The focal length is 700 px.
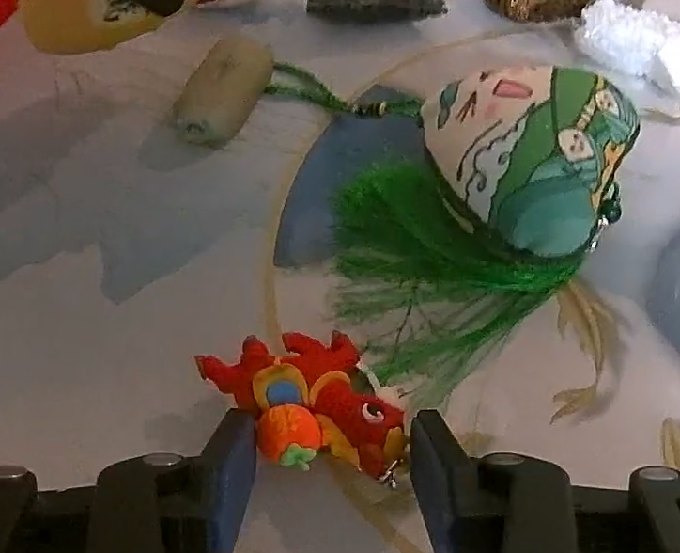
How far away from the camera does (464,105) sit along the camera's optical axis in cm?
20.5

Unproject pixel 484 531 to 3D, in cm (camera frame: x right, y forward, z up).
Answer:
(1.9, 8.9, -3.4)

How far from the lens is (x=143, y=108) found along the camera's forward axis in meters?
0.269

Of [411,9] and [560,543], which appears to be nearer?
[560,543]

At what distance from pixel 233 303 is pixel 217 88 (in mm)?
88

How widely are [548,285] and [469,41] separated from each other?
12.8 centimetres

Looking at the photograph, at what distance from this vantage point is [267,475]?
176mm

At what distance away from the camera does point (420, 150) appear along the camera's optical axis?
0.242 metres

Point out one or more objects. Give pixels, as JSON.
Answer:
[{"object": "red dragon charm", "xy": [316, 408]}]

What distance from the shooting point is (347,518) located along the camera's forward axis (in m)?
0.168

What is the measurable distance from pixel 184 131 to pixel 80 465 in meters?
0.129

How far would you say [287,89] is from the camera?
268 millimetres

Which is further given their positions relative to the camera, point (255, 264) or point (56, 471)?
point (255, 264)

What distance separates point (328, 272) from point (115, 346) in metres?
0.068

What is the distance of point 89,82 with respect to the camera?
28.5 cm

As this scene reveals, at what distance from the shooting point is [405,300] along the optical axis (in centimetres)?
20.5

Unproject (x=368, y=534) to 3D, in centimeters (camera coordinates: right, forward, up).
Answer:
(0.7, 16.4, -6.3)

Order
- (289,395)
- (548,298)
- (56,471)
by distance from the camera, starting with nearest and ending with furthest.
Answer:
(289,395) < (56,471) < (548,298)
